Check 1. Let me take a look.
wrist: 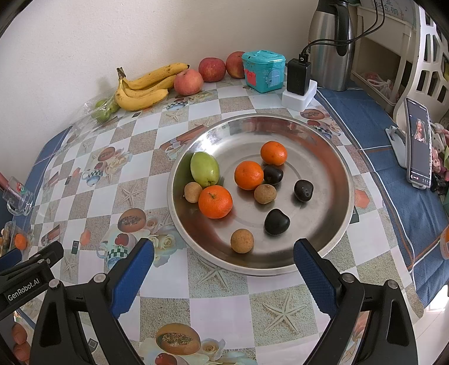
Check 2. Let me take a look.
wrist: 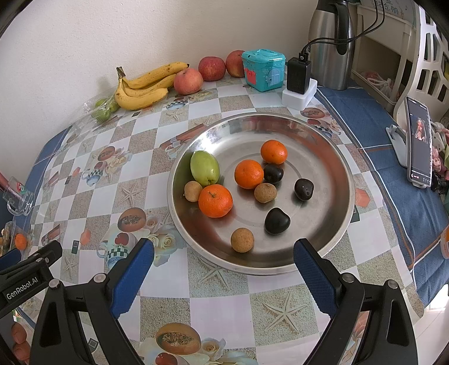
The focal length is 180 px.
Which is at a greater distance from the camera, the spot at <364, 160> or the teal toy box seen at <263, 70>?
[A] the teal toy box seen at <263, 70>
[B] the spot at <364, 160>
[A] the teal toy box seen at <263, 70>
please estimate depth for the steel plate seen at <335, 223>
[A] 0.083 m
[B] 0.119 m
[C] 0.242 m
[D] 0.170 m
[D] 0.170 m
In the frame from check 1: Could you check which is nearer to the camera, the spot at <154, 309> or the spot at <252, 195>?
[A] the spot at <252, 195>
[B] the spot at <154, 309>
[B] the spot at <154, 309>
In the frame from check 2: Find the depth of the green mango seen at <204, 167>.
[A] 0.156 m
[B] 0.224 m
[B] 0.224 m
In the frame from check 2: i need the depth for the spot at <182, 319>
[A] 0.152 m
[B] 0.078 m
[A] 0.152 m
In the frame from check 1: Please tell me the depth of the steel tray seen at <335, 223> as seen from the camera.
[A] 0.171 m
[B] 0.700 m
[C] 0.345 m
[A] 0.171 m
